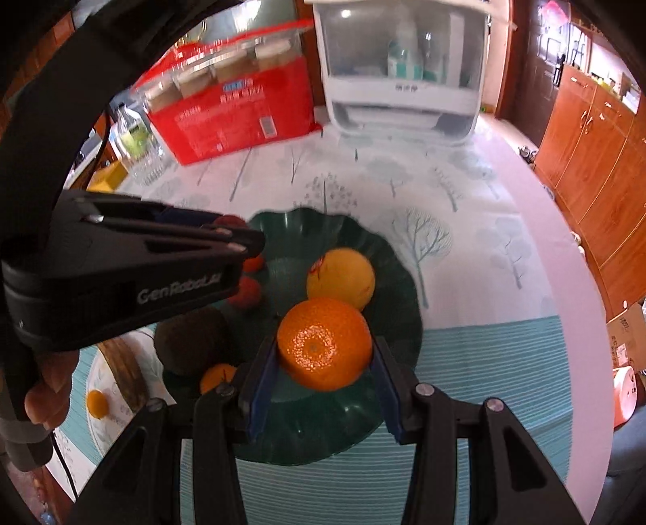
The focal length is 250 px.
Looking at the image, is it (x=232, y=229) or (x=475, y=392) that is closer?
(x=232, y=229)

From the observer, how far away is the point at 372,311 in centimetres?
20.4

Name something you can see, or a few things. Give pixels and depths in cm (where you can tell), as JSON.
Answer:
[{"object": "large orange", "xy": [325, 343], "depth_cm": 9.9}, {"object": "small mandarin", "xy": [218, 378]}, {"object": "dark brown fruit", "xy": [192, 339], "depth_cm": 16.5}, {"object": "red sticker", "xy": [316, 263], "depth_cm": 19.3}, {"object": "dark green wavy-rimmed plate", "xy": [404, 283], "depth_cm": 19.9}]

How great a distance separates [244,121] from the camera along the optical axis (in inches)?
13.38

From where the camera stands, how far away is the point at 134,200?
0.104m

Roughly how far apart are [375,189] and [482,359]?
0.232 m

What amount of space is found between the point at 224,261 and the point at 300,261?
0.552ft

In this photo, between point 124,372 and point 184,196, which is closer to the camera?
point 124,372

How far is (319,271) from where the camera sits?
186mm

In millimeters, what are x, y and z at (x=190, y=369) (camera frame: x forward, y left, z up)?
(164, 105, -72)

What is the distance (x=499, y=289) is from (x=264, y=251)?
0.252 metres

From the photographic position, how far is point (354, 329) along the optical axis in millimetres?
104

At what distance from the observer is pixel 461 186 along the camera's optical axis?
28.7 cm

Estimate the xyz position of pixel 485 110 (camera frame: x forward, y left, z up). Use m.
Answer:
(1.931, -1.915, 1.983)

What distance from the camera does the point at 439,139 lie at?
0.340m

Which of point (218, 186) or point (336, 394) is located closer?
point (336, 394)

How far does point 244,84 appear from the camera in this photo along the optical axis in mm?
275

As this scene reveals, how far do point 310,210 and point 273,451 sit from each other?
0.746 feet
